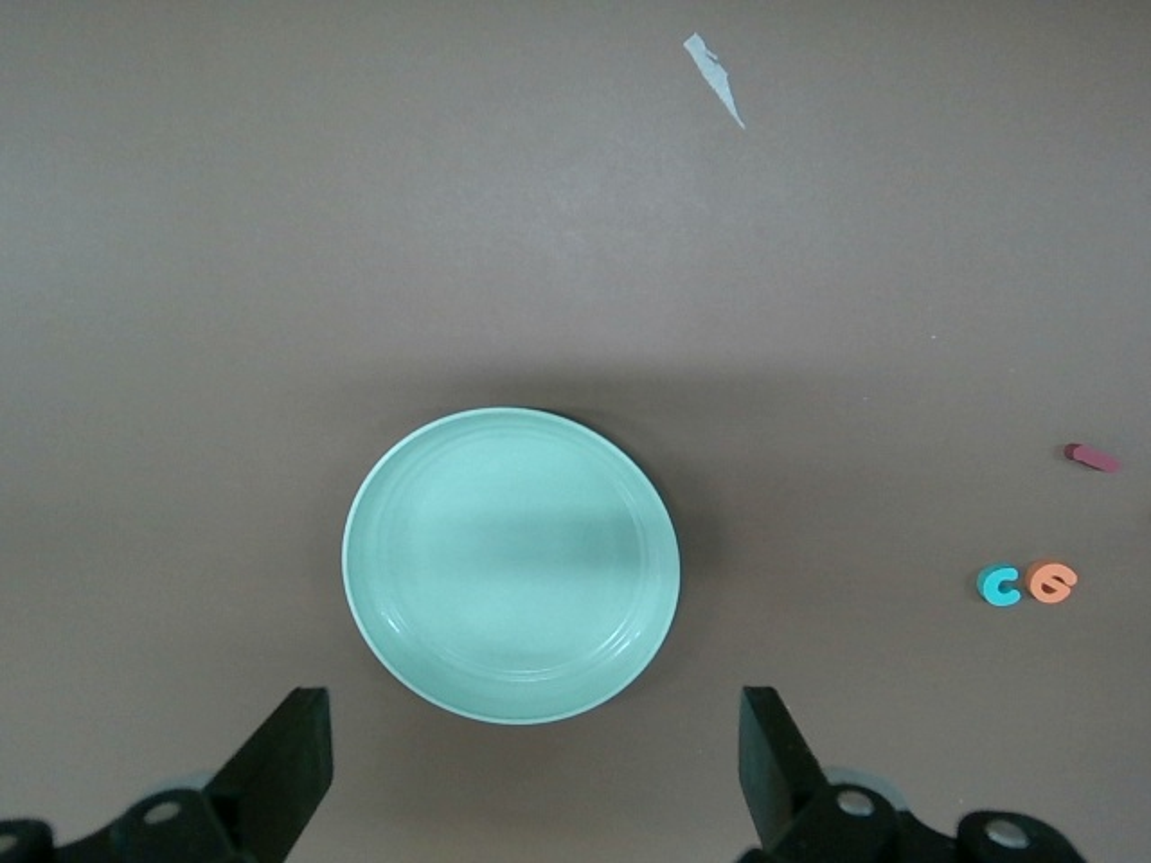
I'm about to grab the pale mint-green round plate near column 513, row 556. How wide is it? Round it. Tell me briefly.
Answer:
Close to 20 cm.
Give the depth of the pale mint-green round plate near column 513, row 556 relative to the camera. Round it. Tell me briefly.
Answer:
About 43 cm.
